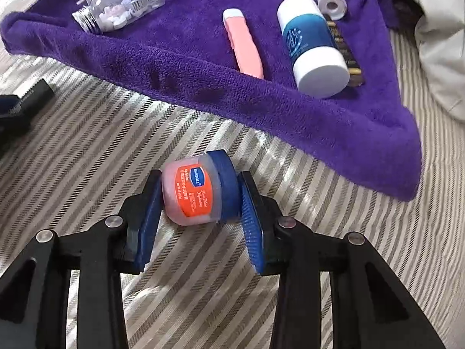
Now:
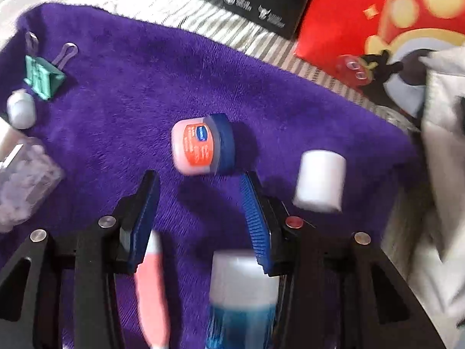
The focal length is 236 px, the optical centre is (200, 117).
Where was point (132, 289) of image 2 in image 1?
[223, 51]
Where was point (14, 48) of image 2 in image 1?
out of view
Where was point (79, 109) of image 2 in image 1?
out of view
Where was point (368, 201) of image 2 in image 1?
[364, 9]
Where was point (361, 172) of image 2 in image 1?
out of view
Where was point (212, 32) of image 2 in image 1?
out of view
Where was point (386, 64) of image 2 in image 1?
out of view
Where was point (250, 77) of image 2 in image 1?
out of view
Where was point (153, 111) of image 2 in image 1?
out of view
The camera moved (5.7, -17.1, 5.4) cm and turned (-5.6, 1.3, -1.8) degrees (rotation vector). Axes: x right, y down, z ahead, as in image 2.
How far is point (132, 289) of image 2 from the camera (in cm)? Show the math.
In image 1: (223, 51)
Lens distortion: too large to triangulate
Estimated depth ≈ 11.1 cm
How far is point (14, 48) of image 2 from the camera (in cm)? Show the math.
In image 1: out of view, so can't triangulate
Estimated depth ≈ 16.4 cm
